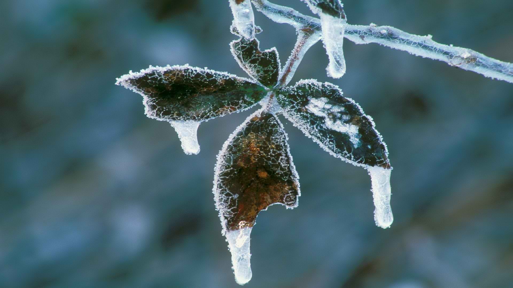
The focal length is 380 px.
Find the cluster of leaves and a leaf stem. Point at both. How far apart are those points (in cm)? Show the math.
Cluster of leaves: at (263, 131), depth ≈ 10.8 cm
Leaf stem: at (298, 53), depth ≈ 11.0 cm
Difference in the image plane ≈ 2.5 cm
Depth difference = 11.0 - 10.8 = 0.2 cm
Distance = √(difference in the image plane² + depth difference²) = √(2.5² + 0.2²) = 2.5 cm
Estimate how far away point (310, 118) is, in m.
0.105
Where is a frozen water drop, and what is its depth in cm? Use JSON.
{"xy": [334, 44], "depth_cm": 9.8}
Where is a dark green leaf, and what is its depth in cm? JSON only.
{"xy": [192, 92], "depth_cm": 10.4}
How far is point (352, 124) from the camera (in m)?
0.104
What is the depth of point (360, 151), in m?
0.103
